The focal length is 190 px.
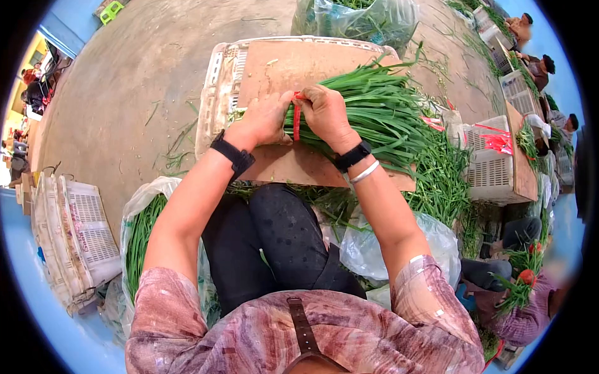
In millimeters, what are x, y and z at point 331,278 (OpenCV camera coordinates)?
(68, 196, 378)

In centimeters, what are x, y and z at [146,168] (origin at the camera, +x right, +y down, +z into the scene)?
(-75.9, -7.9, 73.5)

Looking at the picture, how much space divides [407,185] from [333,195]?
340 mm

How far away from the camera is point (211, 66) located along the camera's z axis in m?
0.420

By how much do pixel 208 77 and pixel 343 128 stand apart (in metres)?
0.398

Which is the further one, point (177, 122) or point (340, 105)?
point (177, 122)

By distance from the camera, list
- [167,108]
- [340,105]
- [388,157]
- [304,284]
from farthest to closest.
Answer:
1. [167,108]
2. [388,157]
3. [304,284]
4. [340,105]

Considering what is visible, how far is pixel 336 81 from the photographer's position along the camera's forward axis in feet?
1.126

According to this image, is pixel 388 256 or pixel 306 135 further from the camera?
pixel 306 135

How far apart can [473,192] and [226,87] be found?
1.189 meters

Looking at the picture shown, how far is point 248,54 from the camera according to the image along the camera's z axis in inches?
16.22

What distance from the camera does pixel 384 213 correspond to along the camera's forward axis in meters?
0.273

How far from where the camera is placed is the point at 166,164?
29.29 inches

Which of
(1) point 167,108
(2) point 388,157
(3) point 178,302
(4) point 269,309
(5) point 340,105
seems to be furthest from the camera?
(1) point 167,108

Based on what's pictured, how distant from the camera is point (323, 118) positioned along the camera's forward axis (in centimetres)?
27.2

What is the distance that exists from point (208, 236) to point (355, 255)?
0.491 meters

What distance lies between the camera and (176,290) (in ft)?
0.494

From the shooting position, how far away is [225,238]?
14.36 inches

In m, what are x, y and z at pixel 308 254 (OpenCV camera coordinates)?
(0.019, 0.137, 0.375)

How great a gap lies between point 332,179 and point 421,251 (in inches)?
9.40

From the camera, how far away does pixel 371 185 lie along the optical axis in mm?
278

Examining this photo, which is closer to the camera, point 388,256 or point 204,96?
point 388,256

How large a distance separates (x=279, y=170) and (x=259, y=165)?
0.046 m
